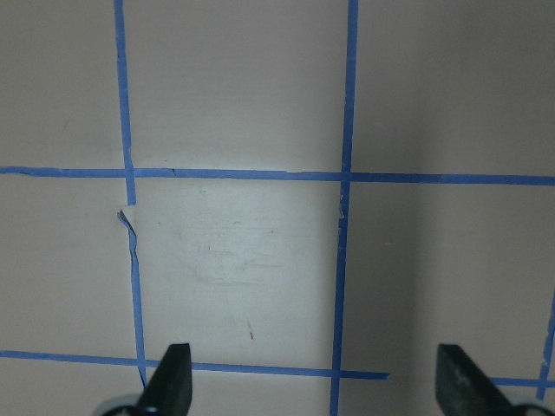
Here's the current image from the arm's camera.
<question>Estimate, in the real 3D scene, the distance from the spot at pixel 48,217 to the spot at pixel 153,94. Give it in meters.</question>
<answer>0.191 m</answer>
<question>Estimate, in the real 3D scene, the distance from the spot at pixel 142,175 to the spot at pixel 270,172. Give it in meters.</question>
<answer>0.143 m</answer>
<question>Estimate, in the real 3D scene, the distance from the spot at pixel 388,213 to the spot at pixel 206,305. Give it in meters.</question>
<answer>0.235 m</answer>
